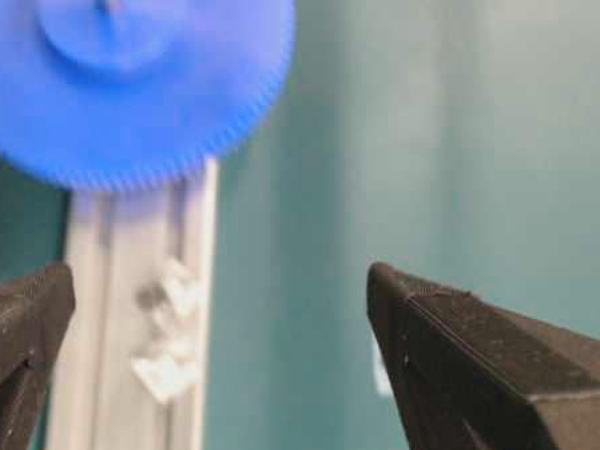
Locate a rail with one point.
column 120, row 441
